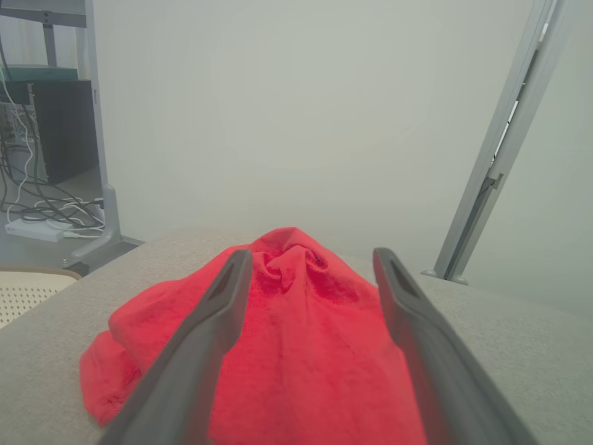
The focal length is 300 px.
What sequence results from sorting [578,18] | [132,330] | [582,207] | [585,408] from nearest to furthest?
1. [132,330]
2. [585,408]
3. [578,18]
4. [582,207]

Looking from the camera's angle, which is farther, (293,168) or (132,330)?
(293,168)

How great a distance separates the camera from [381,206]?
695 mm

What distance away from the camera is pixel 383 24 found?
557mm

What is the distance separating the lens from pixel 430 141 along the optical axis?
0.61m

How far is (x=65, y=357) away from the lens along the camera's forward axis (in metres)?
0.25

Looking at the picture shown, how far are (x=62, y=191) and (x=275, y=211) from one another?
1.10 metres

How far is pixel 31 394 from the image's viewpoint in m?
0.22

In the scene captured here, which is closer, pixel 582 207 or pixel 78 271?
pixel 582 207

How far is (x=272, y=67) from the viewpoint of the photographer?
2.129 feet

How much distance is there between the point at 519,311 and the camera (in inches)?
15.06

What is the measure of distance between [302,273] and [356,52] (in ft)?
1.80

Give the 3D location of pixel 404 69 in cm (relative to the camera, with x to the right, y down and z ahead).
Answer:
(21.2, -30.1, 57.7)

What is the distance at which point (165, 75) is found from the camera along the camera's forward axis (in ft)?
2.39

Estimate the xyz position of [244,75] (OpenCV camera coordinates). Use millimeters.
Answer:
(-114, -325, 673)

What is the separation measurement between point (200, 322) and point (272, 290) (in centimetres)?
13.3

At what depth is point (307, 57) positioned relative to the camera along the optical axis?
2.031 ft

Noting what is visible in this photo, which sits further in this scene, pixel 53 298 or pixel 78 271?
pixel 78 271

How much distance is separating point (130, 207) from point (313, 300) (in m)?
0.88

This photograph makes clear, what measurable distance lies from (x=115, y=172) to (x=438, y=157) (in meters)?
0.86

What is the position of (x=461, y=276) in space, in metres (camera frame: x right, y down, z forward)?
(0.397, 0.132, 0.708)

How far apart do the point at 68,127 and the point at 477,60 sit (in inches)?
62.72

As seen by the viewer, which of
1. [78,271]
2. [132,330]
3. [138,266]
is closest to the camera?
[132,330]
